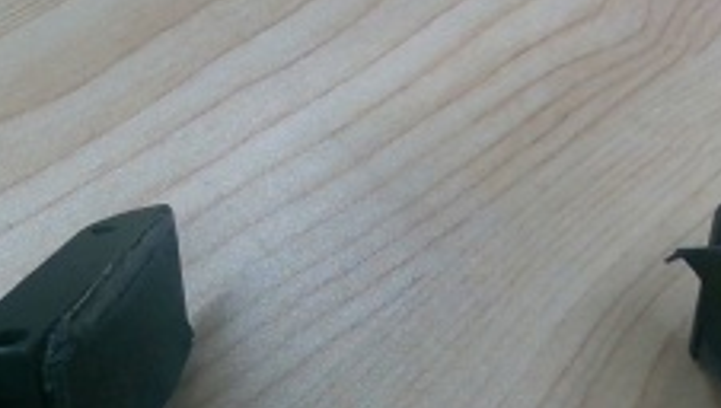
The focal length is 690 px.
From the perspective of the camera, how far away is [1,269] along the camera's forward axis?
4.56 inches

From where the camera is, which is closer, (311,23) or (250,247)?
(250,247)

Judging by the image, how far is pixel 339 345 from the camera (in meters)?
0.108

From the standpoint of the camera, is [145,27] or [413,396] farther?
[145,27]

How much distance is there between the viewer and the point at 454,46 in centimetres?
13.5

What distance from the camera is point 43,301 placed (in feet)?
0.239

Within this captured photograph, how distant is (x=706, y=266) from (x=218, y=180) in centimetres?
7.9

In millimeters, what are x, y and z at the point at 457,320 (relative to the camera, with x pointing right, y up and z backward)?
(16, -19, -109)

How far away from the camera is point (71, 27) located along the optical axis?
14.0cm

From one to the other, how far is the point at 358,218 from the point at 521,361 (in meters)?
0.036

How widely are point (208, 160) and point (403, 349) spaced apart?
0.158ft

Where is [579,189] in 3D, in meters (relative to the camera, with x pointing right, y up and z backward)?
(0.038, 0.002, -0.120)

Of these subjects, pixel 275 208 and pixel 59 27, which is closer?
pixel 275 208

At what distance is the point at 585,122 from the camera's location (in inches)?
4.97

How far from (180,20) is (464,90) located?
0.186 feet

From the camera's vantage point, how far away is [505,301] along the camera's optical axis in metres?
0.110

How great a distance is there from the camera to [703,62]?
0.434 feet

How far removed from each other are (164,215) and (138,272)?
13 mm

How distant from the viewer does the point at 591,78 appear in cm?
13.1

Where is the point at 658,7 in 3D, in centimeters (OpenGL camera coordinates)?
(6.0, 3.9, -13.9)

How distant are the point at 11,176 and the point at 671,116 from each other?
0.118 meters
